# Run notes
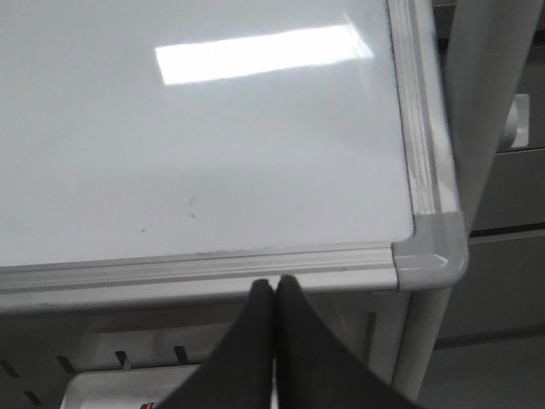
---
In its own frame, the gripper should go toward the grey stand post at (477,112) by 8 centimetres right and 4 centimetres up.
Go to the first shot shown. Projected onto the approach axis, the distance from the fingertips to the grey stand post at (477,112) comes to 7 centimetres.
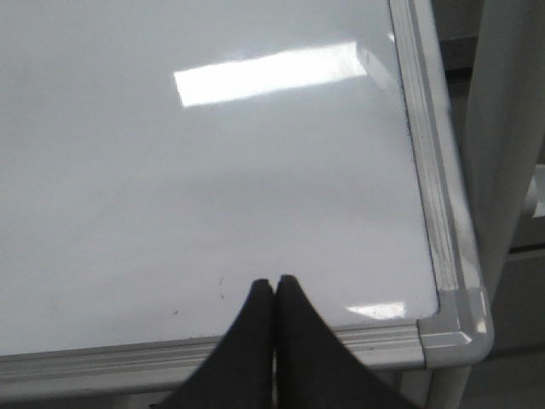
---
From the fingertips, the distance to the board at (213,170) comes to 11 centimetres.
